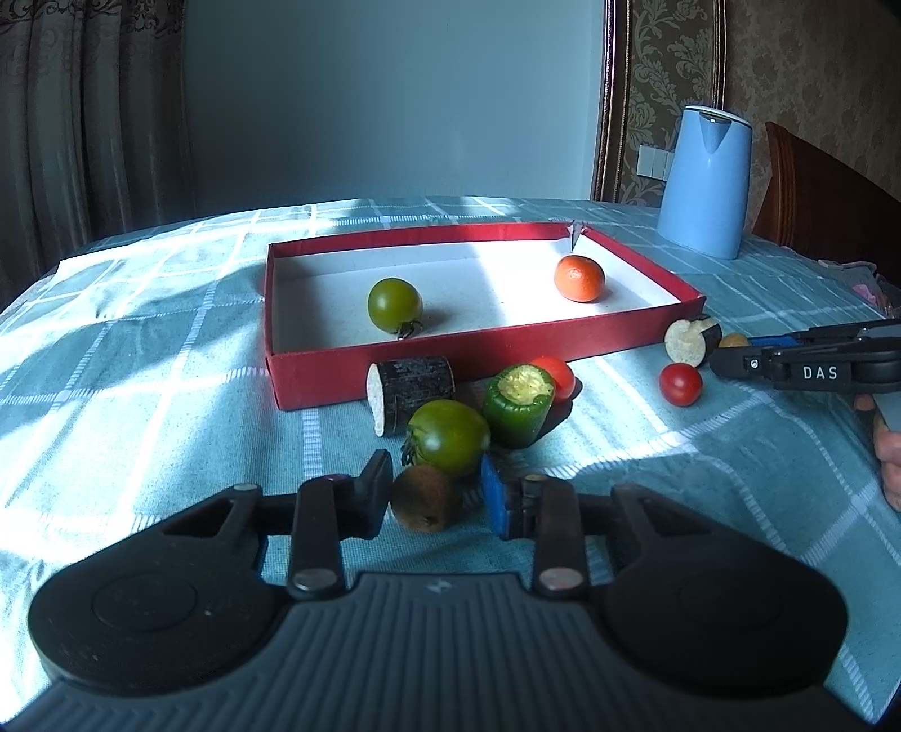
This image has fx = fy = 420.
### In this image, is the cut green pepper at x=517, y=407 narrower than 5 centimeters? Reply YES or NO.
YES

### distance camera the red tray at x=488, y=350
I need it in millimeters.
224

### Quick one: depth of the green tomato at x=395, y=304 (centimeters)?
25.6

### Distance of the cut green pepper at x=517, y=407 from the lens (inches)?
7.2

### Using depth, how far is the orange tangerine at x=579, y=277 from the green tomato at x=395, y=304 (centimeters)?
15.6

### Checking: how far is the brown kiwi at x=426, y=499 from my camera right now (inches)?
5.3

